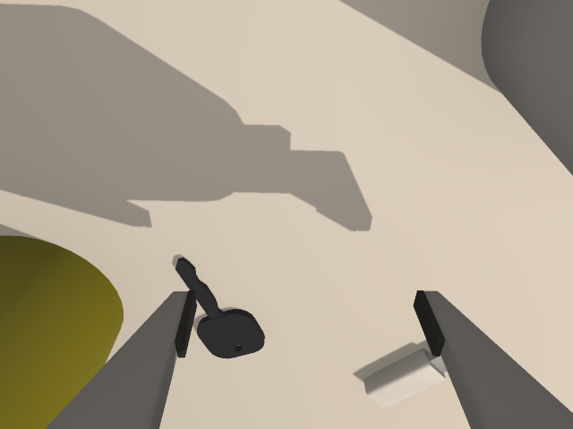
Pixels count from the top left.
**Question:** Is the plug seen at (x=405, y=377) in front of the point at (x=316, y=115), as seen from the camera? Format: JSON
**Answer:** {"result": false}

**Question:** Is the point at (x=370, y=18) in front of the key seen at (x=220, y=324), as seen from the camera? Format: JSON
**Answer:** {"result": true}

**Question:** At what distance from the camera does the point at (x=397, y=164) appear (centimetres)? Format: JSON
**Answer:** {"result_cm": 13.2}

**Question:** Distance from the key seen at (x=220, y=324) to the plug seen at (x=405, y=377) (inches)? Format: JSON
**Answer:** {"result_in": 3.4}

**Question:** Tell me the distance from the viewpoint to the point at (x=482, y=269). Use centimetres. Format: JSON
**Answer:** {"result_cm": 15.7}

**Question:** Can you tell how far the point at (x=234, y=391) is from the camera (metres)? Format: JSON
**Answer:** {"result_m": 0.202}

